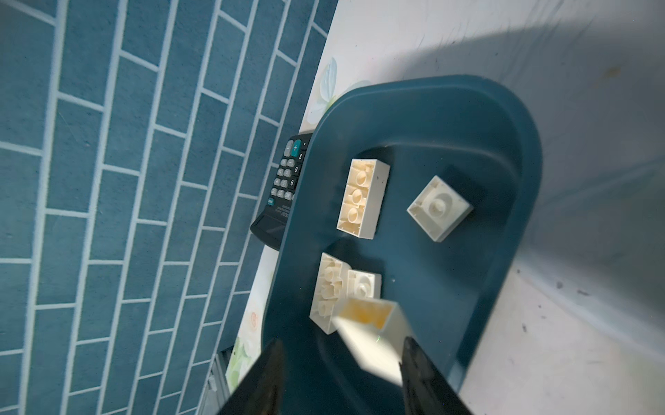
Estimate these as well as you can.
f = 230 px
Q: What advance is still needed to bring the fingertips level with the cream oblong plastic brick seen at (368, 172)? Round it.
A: About 14cm along the axis.
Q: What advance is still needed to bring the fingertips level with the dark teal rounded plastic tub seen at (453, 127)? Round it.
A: About 10cm along the axis.
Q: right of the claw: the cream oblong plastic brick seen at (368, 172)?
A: yes
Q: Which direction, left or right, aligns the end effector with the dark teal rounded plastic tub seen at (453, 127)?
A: My answer: right.
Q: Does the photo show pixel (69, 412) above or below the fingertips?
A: In the photo, pixel (69, 412) is below the fingertips.
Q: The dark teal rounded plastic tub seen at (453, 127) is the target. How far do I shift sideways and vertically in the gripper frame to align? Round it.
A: The gripper should go 8cm right and 7cm up.
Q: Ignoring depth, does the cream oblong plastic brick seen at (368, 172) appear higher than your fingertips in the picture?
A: Yes.
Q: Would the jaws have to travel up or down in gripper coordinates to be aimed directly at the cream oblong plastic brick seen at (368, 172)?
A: Shift up.
